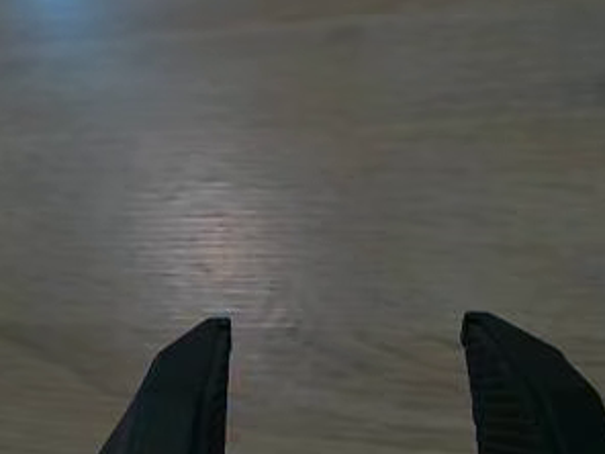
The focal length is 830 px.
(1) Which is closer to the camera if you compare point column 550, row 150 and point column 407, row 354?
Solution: Point column 407, row 354 sits closer.
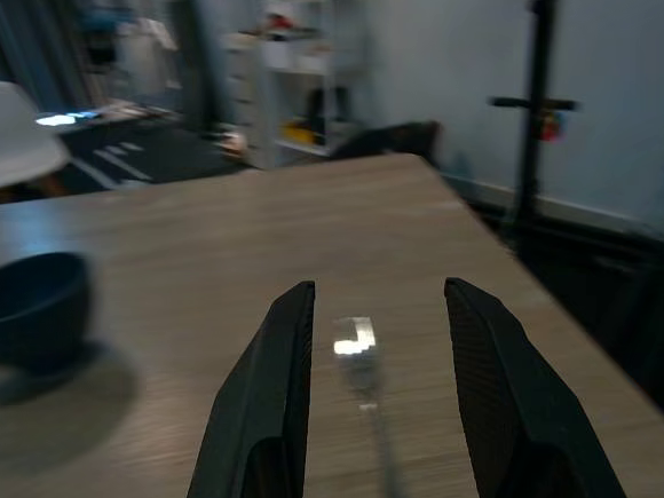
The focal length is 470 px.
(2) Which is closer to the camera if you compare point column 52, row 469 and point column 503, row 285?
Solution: Point column 52, row 469 sits closer.
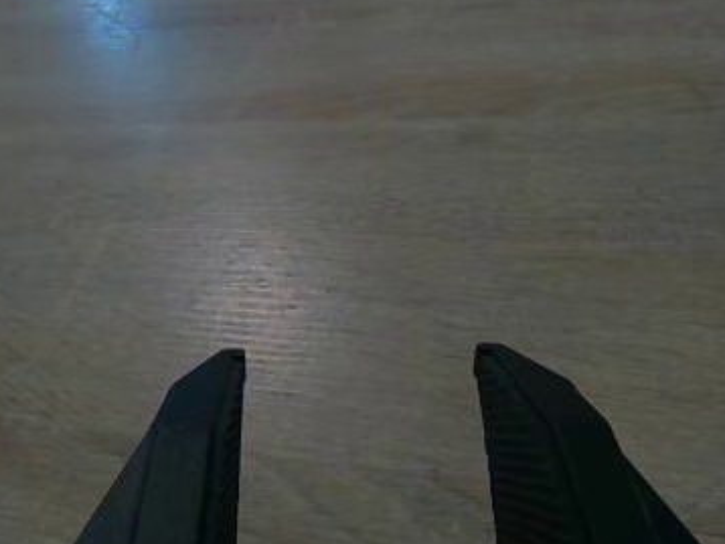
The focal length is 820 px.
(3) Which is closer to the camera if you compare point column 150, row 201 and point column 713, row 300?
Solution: Point column 713, row 300 sits closer.
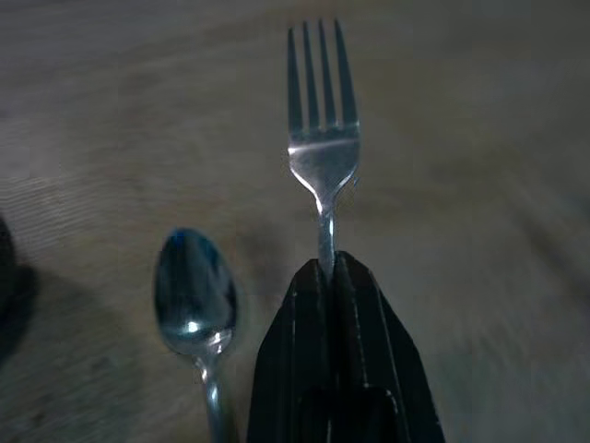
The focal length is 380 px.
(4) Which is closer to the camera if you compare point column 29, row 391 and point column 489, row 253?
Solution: Point column 29, row 391 sits closer.
